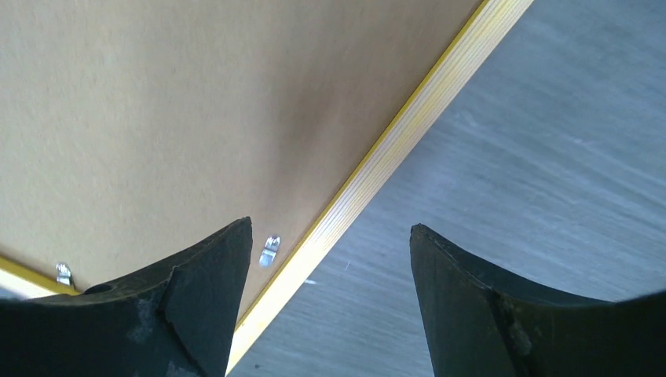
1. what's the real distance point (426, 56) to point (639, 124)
12 cm.
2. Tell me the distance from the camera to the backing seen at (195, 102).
18 cm.
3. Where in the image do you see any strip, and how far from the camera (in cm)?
(393, 150), 18 cm
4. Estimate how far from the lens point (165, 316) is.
8 cm.
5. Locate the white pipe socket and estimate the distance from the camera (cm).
Not in frame.
